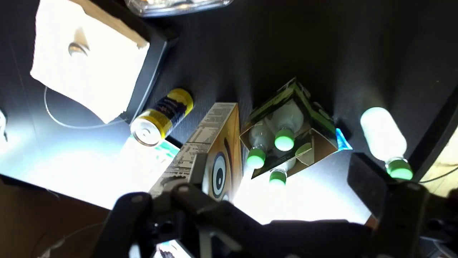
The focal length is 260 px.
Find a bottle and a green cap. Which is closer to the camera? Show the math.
Bottle: at (385, 139), depth ~ 38.3 cm
Green cap: at (285, 134), depth ~ 34.8 cm
Comparison: 34.8 < 38.3
Closer: green cap
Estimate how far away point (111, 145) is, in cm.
66.3
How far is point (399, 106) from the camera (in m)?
0.448
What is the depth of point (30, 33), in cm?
56.2
